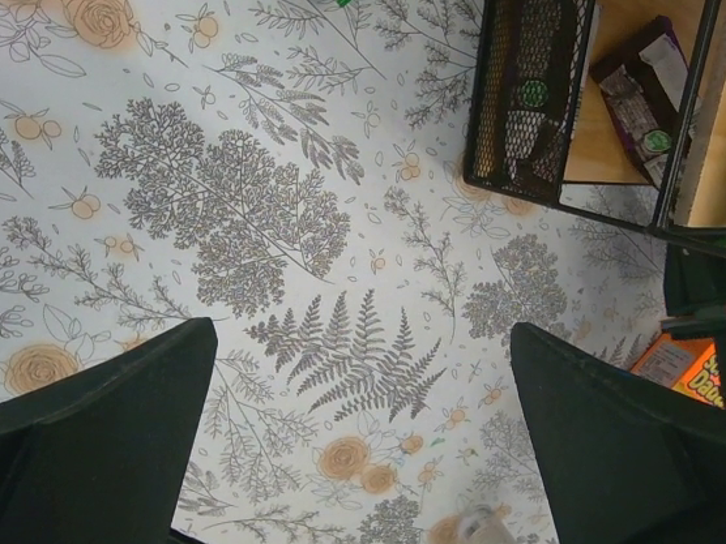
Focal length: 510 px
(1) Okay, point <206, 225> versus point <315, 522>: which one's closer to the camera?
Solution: Point <206, 225>, I think.
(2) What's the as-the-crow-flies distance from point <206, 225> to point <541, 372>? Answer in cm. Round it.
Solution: I get 23 cm.
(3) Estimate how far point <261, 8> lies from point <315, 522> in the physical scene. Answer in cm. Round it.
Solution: I get 37 cm.
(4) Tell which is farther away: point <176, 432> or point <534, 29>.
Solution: The more distant is point <534, 29>.
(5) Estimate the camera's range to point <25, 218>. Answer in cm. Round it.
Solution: Looks like 27 cm.
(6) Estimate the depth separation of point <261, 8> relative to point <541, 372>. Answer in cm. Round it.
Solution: It's 15 cm farther away.
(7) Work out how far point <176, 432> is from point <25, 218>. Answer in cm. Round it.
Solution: ~21 cm
